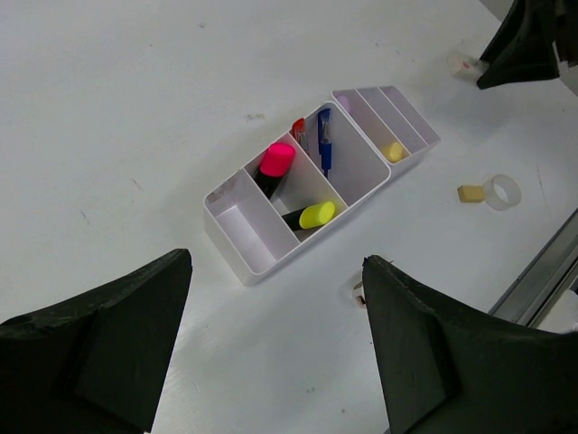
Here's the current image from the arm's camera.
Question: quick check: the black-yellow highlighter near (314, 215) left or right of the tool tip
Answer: right

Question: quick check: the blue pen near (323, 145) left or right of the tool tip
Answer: right

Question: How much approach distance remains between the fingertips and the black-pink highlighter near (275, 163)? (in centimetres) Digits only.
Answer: 17.9

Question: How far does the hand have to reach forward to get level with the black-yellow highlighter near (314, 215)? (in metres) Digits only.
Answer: 0.133

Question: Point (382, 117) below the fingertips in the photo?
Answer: no

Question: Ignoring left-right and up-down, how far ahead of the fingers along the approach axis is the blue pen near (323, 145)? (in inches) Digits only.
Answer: 8.1

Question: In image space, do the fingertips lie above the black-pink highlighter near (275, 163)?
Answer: no

